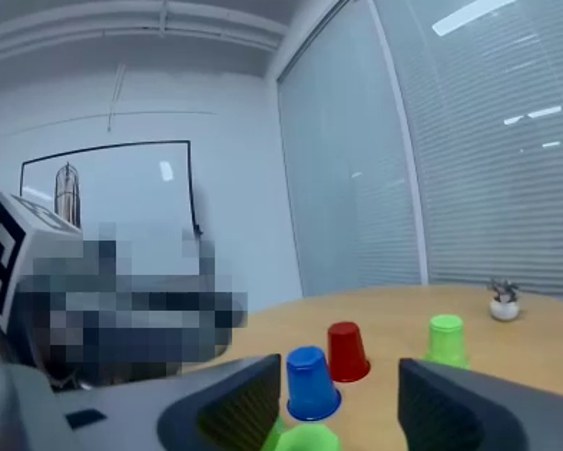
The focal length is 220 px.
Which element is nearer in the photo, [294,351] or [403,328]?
[294,351]

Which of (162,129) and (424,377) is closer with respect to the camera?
(424,377)

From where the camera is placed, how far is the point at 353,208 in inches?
40.80

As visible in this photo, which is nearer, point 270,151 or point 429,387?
point 429,387

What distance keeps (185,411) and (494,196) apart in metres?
0.775

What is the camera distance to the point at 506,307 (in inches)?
9.97

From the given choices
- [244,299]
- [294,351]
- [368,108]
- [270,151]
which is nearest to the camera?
[294,351]

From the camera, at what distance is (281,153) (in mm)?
1766

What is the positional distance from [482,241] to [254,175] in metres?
1.615

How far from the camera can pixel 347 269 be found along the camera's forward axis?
111.3 centimetres

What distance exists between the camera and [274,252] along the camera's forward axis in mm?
1737

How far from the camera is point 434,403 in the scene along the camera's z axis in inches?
1.84

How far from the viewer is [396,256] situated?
31.74 inches

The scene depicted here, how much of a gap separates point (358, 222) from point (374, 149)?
0.353 m

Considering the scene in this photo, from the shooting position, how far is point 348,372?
259 millimetres

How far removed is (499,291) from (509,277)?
0.874 ft

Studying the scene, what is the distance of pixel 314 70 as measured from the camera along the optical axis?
1273 millimetres

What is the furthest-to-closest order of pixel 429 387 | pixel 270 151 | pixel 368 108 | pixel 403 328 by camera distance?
pixel 270 151 → pixel 368 108 → pixel 403 328 → pixel 429 387

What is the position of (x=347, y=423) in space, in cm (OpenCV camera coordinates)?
(6.3, 22.9, 18.2)

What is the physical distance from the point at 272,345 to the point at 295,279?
132.7 cm

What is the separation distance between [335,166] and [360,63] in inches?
21.61

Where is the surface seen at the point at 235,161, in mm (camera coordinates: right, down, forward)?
(-378, -518, 1780)

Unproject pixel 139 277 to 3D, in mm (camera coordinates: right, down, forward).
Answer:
(-885, 289, 1262)
